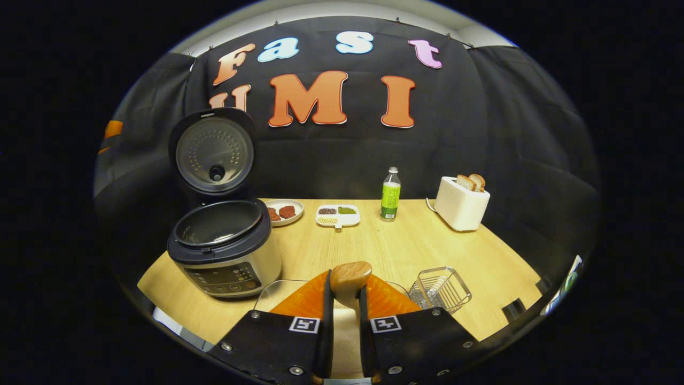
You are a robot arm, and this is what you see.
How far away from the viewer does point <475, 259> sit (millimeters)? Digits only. 336
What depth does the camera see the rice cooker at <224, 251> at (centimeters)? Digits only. 19.4
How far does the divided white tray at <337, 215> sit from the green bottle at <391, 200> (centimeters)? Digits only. 20.5
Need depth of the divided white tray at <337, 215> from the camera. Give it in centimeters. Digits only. 62.5
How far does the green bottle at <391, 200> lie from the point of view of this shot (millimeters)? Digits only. 561
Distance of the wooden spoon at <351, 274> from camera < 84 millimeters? no
